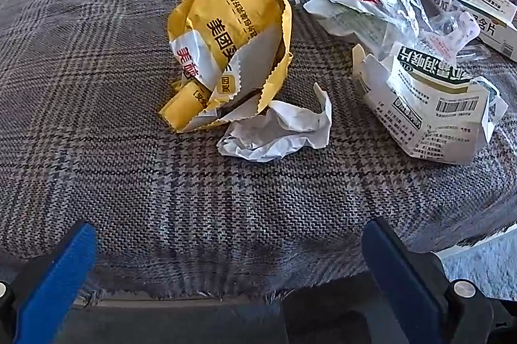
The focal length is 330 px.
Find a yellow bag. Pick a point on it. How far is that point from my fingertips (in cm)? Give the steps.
Where the fingertips would meet: at (231, 215), depth ≈ 13.1 cm
Yellow bag: at (229, 31), depth ≈ 19.0 cm
Forward = object depth - fingertip depth = 19.0 - 13.1 = 5.9 cm
Right of the fingertips ≈ -0.1 cm
Down from the fingertips ≈ -9.4 cm
Total distance = sqrt(forward^2 + right^2 + down^2) = sqrt(5.9^2 + (-0.1)^2 + (-9.4)^2) = 11.1 cm
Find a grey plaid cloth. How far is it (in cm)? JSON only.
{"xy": [29, 127], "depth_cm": 23.4}
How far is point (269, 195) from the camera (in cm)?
19.0
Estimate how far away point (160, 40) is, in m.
0.295
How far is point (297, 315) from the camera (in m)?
0.273
